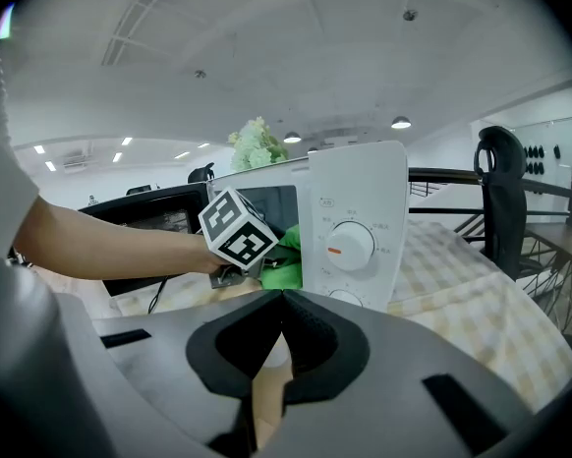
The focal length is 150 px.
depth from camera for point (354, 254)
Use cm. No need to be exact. 11 centimetres
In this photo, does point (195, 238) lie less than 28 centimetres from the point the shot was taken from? Yep
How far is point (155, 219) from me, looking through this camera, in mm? 307 millimetres
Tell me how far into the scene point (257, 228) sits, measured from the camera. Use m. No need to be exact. 0.18 metres
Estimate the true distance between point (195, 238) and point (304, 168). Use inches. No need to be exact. 7 inches
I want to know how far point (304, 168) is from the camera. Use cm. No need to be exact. 17 centimetres
